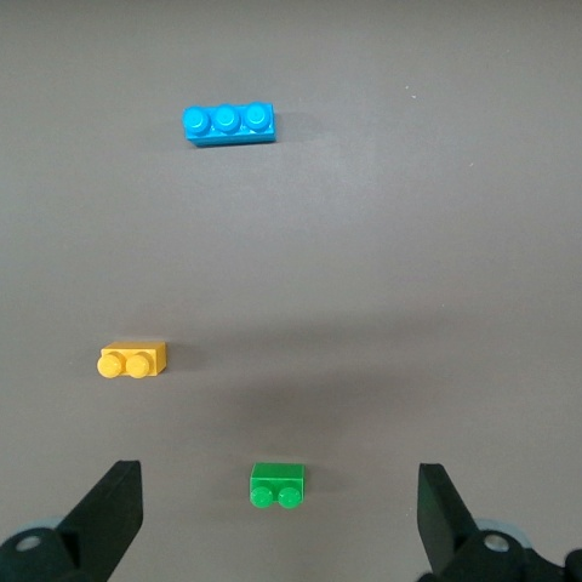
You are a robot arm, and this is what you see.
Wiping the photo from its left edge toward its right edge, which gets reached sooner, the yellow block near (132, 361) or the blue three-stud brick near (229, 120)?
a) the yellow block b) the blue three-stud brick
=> a
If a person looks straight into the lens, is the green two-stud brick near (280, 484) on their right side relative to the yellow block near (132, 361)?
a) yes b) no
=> b
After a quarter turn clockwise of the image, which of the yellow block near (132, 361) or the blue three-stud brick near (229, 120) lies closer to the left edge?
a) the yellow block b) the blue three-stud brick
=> a
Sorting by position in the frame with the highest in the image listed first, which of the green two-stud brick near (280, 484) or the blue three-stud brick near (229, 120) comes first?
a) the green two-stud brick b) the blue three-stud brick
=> b
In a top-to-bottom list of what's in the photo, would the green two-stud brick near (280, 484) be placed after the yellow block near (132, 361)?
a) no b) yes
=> b
